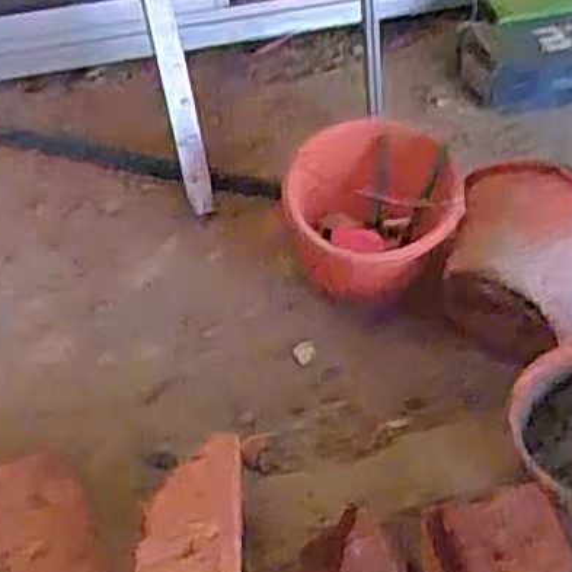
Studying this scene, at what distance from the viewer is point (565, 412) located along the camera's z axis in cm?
97.3

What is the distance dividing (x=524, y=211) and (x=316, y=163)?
0.948ft

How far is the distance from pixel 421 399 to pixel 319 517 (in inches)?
8.86

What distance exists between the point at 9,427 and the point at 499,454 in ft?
1.79

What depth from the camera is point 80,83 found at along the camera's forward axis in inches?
58.55

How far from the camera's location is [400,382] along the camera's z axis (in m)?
1.16

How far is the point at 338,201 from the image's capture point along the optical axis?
1.28 m

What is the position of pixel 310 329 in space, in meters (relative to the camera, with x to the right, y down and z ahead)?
(0.031, 0.055, 1.199)

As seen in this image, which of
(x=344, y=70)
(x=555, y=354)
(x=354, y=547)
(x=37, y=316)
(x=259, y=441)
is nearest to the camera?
(x=354, y=547)

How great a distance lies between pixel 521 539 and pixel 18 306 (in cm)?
69.7

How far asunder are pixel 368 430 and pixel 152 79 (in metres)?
0.68

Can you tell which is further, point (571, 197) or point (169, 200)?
point (169, 200)

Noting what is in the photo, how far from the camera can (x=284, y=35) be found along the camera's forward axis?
1602 mm

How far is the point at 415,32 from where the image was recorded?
1.64 metres

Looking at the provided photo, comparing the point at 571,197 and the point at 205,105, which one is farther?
the point at 205,105

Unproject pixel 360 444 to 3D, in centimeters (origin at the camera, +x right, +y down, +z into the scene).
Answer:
(8.5, 18.2, 109.3)

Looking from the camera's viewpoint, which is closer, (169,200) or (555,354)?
(555,354)

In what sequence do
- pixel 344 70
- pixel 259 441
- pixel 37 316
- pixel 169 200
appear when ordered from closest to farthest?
pixel 259 441
pixel 37 316
pixel 169 200
pixel 344 70

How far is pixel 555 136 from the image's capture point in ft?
4.89

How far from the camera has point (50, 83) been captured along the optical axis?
148.9cm

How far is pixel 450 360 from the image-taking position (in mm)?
1142

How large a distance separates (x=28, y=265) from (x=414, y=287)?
508 mm

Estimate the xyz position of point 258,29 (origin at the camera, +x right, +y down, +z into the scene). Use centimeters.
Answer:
(-4.6, -42.5, 157.8)
